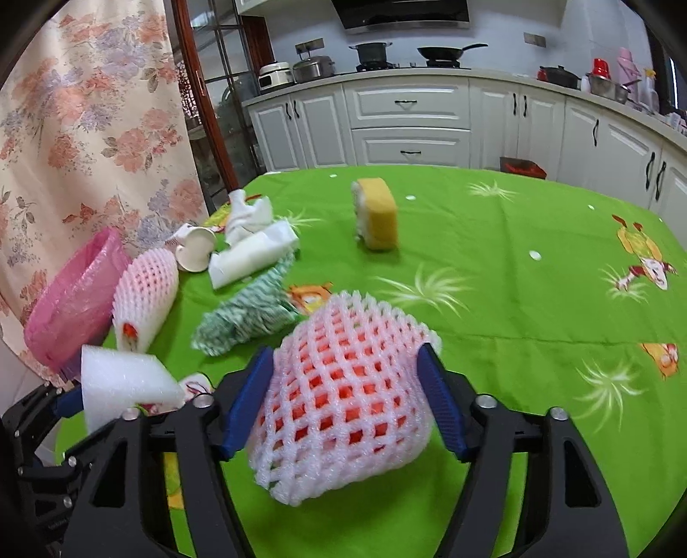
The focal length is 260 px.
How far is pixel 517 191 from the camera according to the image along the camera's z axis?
27.8cm

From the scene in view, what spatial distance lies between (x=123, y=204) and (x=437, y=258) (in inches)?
24.69

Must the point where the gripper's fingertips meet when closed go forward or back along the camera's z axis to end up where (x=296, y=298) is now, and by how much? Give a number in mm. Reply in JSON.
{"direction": "forward", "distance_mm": 84}

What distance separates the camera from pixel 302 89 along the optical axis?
1.352 metres

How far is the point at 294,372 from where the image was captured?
4.05 inches

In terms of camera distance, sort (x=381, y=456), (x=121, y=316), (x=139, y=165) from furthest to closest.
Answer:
(x=139, y=165) → (x=121, y=316) → (x=381, y=456)

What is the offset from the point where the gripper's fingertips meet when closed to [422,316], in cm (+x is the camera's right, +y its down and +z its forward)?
(5.3, -1.4, 4.9)

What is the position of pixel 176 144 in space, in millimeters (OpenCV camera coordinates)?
(-449, -371, 527)

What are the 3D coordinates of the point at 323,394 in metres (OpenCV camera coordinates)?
(-0.008, 0.041, 0.093)

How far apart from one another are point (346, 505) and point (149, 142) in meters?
0.758

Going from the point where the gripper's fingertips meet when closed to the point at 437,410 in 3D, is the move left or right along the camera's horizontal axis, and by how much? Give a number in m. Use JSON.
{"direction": "right", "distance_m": 0.031}

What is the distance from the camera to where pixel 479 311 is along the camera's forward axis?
0.169 m

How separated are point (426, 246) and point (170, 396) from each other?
23.3 centimetres

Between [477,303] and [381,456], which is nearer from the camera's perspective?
[381,456]

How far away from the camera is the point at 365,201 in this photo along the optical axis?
209 millimetres

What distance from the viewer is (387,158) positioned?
1.535 meters

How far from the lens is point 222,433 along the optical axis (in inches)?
2.43

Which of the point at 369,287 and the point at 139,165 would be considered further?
the point at 139,165

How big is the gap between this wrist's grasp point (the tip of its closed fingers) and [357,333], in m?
0.020

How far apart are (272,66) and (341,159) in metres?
0.942

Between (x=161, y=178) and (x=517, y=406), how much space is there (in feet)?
2.536

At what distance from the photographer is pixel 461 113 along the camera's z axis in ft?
3.788

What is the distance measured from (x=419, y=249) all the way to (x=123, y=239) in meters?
0.592

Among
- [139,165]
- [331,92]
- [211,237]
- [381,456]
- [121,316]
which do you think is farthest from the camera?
[331,92]

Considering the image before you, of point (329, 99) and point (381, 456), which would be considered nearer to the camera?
point (381, 456)

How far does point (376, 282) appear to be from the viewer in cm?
21.0

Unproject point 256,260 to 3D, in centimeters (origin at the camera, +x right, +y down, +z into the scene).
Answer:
(-8.3, -2.2, 23.8)
